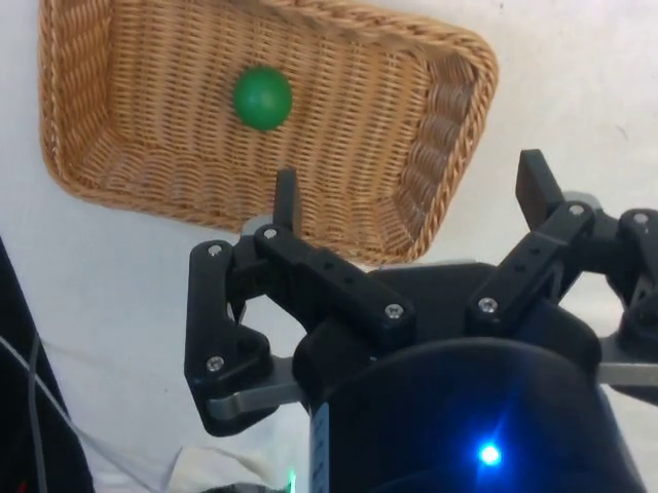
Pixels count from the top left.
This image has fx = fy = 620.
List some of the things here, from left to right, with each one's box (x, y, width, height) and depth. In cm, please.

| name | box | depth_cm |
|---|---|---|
| brown wicker basket | [40, 0, 458, 264] | 48.9 |
| green ball | [233, 67, 60, 63] | 44.2 |

